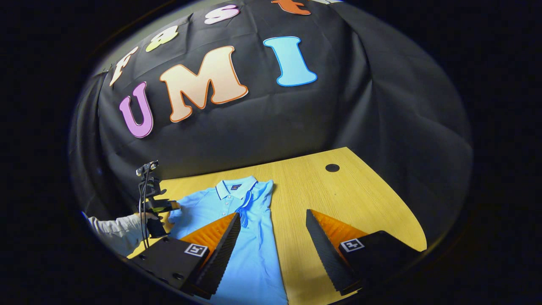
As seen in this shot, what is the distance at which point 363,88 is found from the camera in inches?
19.54

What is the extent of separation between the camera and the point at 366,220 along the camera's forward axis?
24.6cm

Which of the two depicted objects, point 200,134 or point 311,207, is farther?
point 200,134

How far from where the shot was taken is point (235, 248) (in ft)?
0.849

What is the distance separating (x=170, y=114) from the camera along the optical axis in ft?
1.429

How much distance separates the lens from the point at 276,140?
57.7 cm

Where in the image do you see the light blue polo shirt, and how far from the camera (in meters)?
(250, 237), 0.285 meters

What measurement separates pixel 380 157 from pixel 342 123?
0.404 meters

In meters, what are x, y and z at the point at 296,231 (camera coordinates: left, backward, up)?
(-0.062, -0.286, -0.213)

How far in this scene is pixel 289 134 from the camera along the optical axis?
1.863 feet

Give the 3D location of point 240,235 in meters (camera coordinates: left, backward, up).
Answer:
(0.082, -0.296, -0.240)

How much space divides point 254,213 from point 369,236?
34.0 cm

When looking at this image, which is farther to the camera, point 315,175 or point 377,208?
point 315,175

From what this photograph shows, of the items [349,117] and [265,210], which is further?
[349,117]

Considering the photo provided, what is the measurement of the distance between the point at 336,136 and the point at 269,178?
1.306 ft

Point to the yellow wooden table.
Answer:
(360,199)

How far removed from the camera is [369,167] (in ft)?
1.385

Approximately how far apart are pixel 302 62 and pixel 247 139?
0.448 meters

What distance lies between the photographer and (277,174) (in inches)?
20.96
